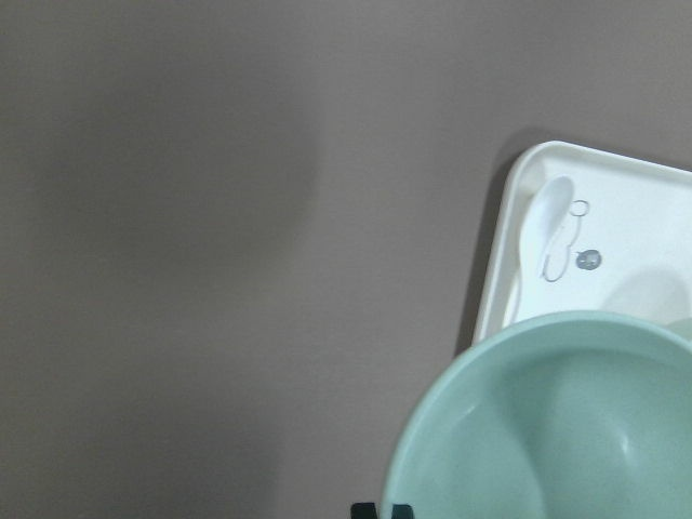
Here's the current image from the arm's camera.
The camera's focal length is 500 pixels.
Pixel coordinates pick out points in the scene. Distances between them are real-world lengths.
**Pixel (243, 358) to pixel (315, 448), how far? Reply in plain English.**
I'd say 7.9 cm.

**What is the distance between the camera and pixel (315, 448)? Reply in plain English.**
About 31.2 cm.

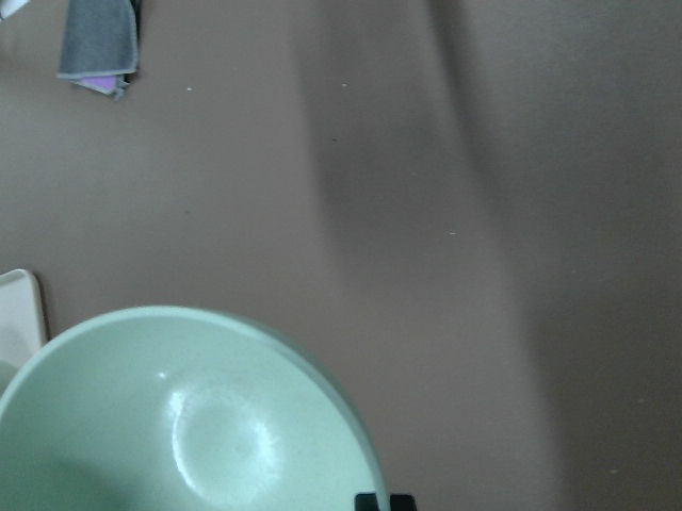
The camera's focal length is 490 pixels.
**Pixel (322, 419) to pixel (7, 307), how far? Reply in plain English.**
I'd say 57.5 cm.

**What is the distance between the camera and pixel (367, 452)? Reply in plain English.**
About 16.5 cm.

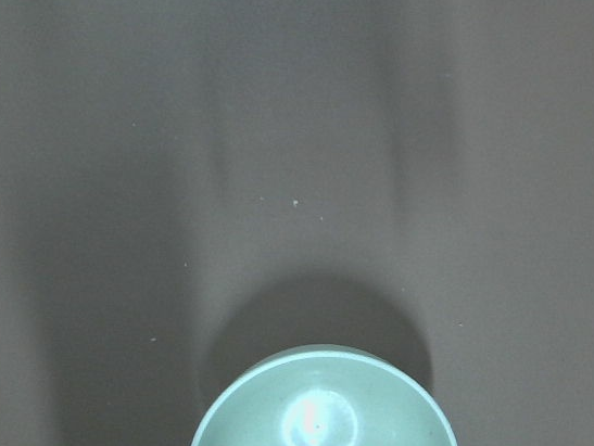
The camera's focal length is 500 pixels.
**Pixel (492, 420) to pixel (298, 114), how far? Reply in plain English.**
I'd say 21.5 cm.

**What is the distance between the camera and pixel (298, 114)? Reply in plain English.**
About 28.1 cm.

